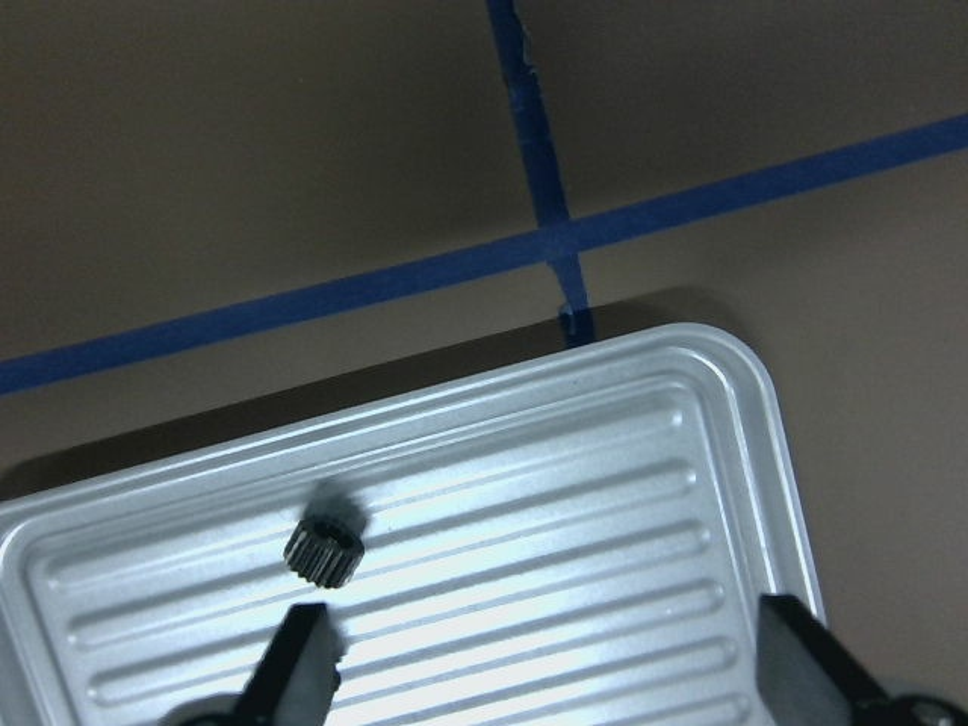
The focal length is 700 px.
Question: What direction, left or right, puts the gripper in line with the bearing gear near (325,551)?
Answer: Looks like left.

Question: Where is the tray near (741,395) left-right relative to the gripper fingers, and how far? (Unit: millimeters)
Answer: 65 mm right, approximately.

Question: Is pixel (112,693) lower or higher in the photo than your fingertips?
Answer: Pixel (112,693) is lower in the photo.

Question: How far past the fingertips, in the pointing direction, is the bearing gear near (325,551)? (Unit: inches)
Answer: It's 1.9 in.

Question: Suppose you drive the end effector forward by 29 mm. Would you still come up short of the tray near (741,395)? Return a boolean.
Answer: True

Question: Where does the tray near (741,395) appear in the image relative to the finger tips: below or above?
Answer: The tray near (741,395) appears above the finger tips in the image.

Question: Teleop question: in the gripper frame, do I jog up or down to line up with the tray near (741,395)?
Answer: Move the gripper up.

